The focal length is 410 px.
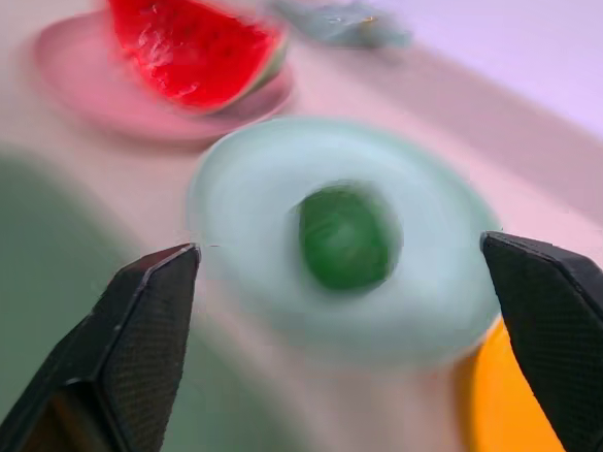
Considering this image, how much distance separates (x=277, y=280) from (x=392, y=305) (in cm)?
6.4

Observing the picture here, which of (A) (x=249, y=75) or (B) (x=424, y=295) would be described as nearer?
(B) (x=424, y=295)

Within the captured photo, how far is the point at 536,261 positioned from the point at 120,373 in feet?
0.251

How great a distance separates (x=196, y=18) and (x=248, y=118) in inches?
3.14

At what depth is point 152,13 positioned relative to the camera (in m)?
0.292

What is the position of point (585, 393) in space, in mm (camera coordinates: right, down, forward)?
(47, 28, 66)

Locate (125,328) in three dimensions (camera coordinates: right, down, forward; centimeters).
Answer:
(-2.7, 1.6, 6.3)

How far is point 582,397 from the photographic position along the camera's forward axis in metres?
0.067

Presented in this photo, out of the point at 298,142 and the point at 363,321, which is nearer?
the point at 363,321

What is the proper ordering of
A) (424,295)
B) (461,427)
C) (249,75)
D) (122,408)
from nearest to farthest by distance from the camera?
(122,408) → (461,427) → (424,295) → (249,75)

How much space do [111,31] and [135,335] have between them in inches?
12.02

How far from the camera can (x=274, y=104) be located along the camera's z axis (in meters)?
0.342

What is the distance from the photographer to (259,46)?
0.904 ft

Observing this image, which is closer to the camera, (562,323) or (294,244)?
(562,323)

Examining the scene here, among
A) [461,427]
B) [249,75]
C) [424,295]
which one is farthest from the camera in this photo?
[249,75]

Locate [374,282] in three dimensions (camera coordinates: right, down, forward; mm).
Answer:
(40, 31, 221)

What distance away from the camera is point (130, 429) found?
63 mm

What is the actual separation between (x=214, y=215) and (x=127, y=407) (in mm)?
182

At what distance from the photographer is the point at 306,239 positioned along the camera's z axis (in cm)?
21.6

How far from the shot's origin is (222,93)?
0.941 ft

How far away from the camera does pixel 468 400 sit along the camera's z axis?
196mm

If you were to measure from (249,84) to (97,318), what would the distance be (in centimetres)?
24.6

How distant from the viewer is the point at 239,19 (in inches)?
10.94
